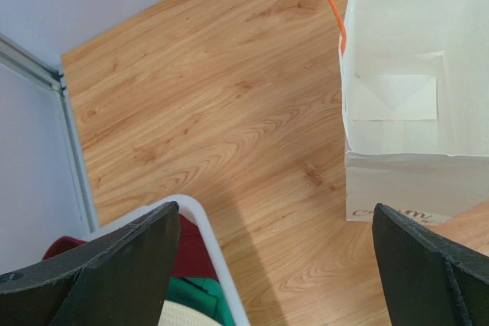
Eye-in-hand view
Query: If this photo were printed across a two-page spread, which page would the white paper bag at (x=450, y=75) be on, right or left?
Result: Right.
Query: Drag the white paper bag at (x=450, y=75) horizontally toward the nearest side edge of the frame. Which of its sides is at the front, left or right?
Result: Right.
